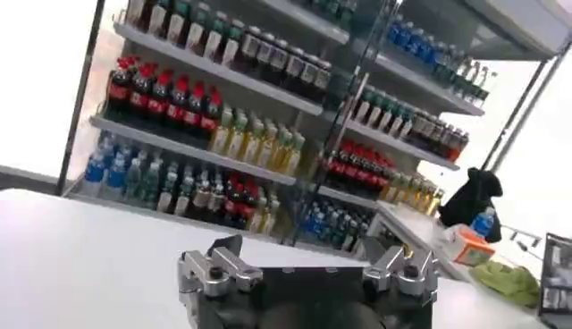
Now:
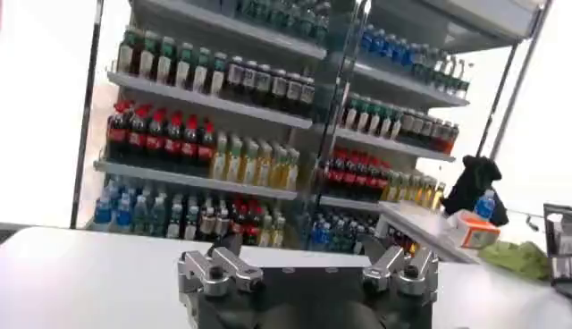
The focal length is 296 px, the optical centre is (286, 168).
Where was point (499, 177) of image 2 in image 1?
[500, 193]
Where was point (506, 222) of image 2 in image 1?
[499, 239]
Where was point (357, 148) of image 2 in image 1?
[362, 142]
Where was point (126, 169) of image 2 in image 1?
[123, 129]
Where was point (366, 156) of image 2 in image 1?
[371, 152]
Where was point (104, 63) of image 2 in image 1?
[111, 11]
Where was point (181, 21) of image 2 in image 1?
out of view
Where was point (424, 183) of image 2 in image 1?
[424, 188]
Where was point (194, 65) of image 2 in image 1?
[208, 29]
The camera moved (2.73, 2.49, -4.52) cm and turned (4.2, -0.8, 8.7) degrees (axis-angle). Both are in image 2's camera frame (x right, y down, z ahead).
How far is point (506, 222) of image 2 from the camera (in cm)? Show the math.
Match in image 1: (499, 239)
Lens distortion: small
Corrected for the turn = (499, 239) rotated by (-4.2, 0.8, -8.7) degrees = (519, 229)
Shift in x = 519 − 506 = 13 px
Pixels from centre = 519 − 286 = 233 px
Depth = (focal length × move right − pixels from centre × move ahead) / shift = (296 × 2.73 − 233 × (-4.52)) / 13 = (808.08 − (-1053.16)) / 13 = 1861.24 / 13 = 143.2 cm
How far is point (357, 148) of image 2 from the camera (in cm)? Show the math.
Match in image 1: (362, 142)
Lens distortion: small
Corrected for the turn = (362, 142) rotated by (-4.2, 0.8, -8.7) degrees = (363, 152)
Shift in x = 363 − 357 = 6 px, too small to triangulate
Estimated depth ≈ 188.6 cm
